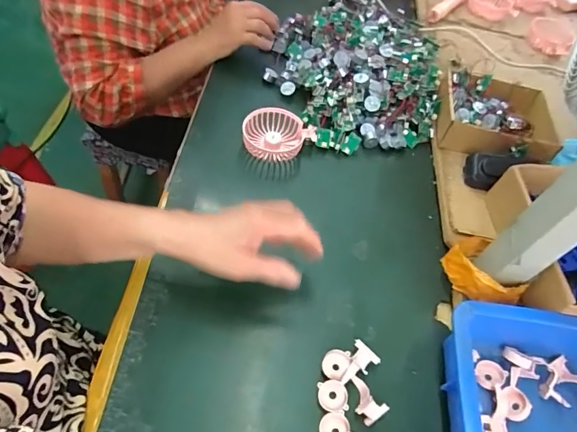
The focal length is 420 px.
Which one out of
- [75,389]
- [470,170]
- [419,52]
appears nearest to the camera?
[75,389]

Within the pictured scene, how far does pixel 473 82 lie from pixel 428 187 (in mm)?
196

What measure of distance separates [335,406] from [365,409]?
29 millimetres

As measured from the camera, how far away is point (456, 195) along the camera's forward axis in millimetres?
579

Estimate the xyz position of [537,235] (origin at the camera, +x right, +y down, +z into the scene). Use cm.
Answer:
(24.2, 1.9, 40.6)

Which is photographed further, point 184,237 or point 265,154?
point 265,154

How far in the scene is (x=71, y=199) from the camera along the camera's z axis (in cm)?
42.4

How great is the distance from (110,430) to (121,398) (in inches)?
1.11

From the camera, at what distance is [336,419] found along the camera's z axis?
0.411m

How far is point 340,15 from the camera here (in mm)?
723

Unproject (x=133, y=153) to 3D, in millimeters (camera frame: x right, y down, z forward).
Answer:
(-372, -151, 1011)

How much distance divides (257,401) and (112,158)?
32.53 inches

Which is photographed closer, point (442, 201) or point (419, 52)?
point (442, 201)

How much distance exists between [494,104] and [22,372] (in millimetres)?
663

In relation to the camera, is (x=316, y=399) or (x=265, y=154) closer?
(x=316, y=399)

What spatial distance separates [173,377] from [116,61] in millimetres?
522

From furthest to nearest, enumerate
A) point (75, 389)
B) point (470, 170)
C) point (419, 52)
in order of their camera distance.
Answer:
point (419, 52) → point (470, 170) → point (75, 389)

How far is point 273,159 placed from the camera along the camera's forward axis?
600mm

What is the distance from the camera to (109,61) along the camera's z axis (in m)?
0.681

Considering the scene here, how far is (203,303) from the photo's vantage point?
482 millimetres

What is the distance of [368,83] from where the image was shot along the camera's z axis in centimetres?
63.5

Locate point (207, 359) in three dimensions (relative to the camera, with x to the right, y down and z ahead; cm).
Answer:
(-8.4, 14.9, 44.2)

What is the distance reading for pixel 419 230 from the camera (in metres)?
0.572
